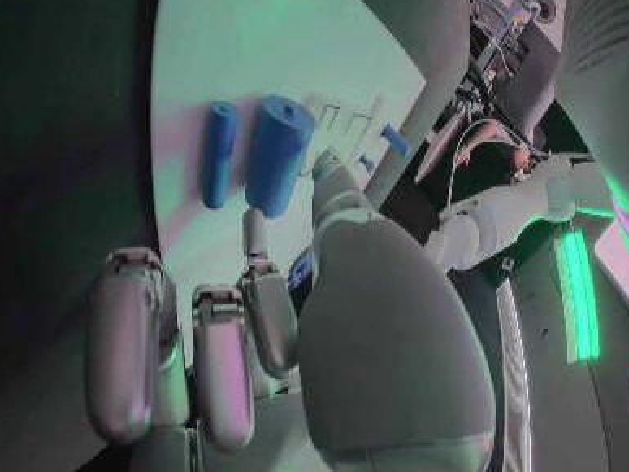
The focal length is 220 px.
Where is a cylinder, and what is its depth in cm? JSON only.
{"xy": [285, 129], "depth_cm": 10.6}
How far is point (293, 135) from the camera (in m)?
0.109
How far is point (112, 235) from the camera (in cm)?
9.1
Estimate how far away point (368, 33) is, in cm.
12.9
